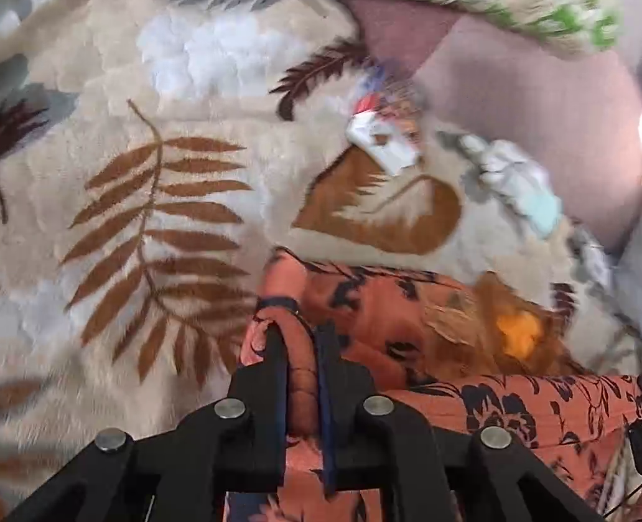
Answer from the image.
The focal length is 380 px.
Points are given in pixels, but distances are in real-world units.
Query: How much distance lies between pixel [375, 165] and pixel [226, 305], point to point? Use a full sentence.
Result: Taking depth into account, pixel [375, 165] and pixel [226, 305] are 16.7 centimeters apart.
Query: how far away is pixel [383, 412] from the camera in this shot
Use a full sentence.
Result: The range from the camera to pixel [383, 412] is 7.7 centimeters.
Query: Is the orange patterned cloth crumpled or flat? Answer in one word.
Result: Crumpled
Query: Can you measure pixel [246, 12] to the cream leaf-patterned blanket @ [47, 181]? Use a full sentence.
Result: The direct distance between pixel [246, 12] and the cream leaf-patterned blanket @ [47, 181] works out to 19.2 centimeters.
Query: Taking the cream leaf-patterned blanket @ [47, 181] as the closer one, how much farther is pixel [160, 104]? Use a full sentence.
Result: Relative to the camera, pixel [160, 104] is deeper than the cream leaf-patterned blanket @ [47, 181] by 4.3 centimeters.
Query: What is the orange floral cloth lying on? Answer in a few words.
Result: A cream leaf-patterned blanket
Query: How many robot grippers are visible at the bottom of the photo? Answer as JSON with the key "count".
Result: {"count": 1}
